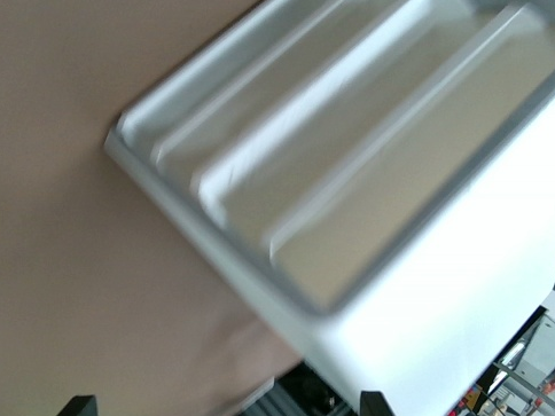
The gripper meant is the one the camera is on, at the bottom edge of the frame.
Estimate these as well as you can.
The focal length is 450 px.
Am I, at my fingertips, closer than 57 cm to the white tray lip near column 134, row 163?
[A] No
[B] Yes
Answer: [B]
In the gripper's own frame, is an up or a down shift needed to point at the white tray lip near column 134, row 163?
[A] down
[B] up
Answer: [B]
